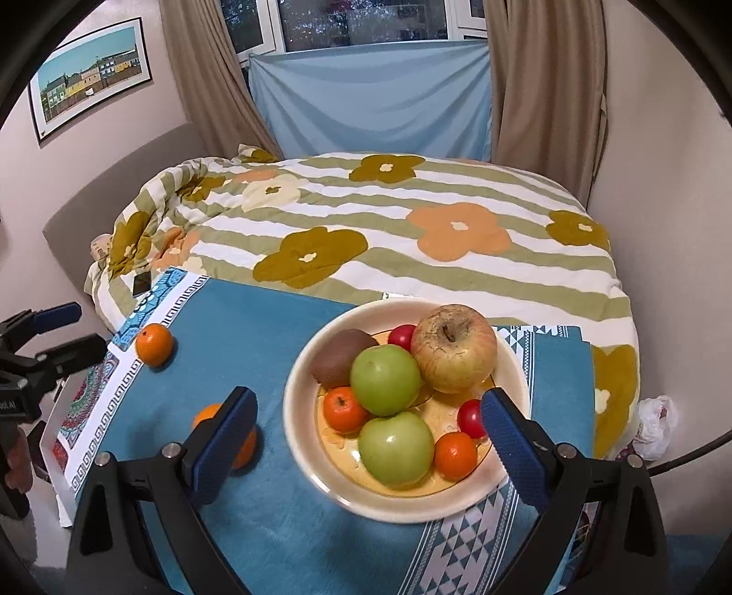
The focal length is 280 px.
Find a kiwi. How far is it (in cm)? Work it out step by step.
Location: (341, 361)
Edges: (321, 384), (360, 329)
Span in pixels = √((360 − 321)² + (384 − 329)²) = 67 px
Physical span ≈ 5.9 cm
Distance = focal length × physical span ÷ span in pixels = 280 × 5.9 ÷ 67 = 24.7 cm
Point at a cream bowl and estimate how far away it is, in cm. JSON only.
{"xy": [301, 439], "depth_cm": 19.5}
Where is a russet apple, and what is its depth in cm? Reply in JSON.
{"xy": [452, 348], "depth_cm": 19.6}
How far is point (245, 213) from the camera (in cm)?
91.0
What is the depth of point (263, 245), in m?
0.773
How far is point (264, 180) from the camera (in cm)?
102.5
